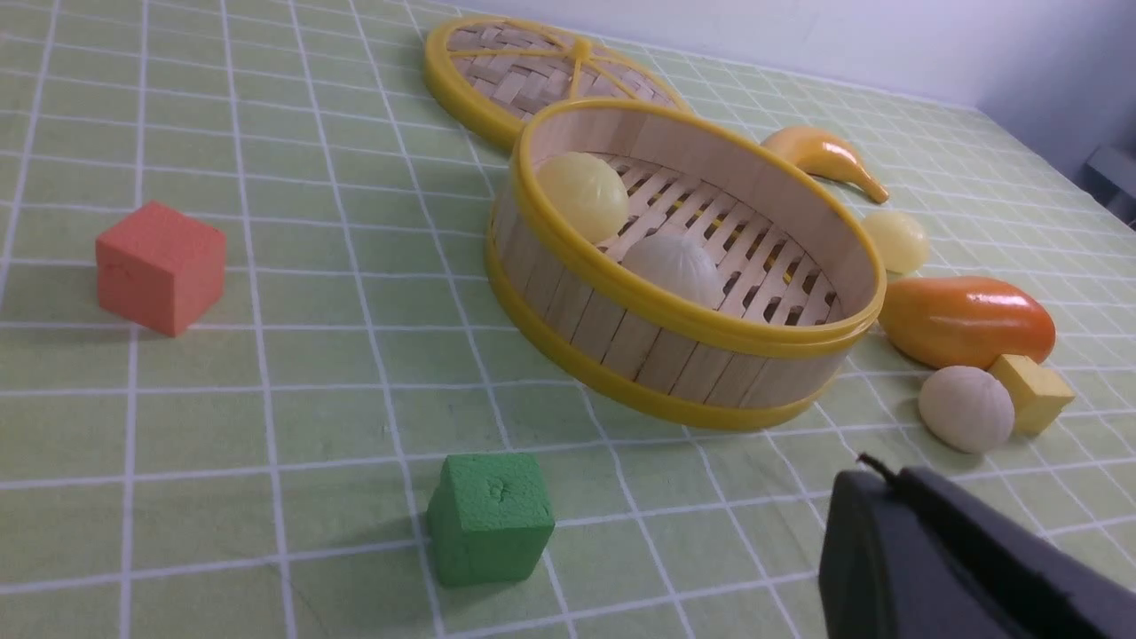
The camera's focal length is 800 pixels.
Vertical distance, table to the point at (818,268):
0.03 m
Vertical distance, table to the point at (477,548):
0.02 m
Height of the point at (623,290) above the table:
0.06 m
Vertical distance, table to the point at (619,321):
0.04 m
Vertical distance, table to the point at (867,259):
0.06 m
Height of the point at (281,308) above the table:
0.00 m
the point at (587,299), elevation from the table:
0.04 m
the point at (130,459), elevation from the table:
0.00 m
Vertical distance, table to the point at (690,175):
0.03 m
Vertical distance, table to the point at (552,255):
0.05 m
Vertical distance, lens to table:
0.25 m
